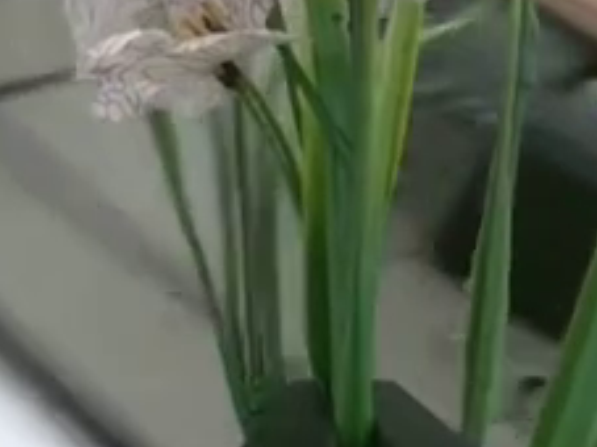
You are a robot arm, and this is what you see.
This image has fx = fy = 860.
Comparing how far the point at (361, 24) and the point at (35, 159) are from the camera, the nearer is the point at (361, 24).
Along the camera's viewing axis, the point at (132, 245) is 6.7 feet out.
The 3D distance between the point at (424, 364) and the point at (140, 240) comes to 2.5 feet.
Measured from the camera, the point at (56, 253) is 6.3 feet away.
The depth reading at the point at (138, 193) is 7.3 feet.
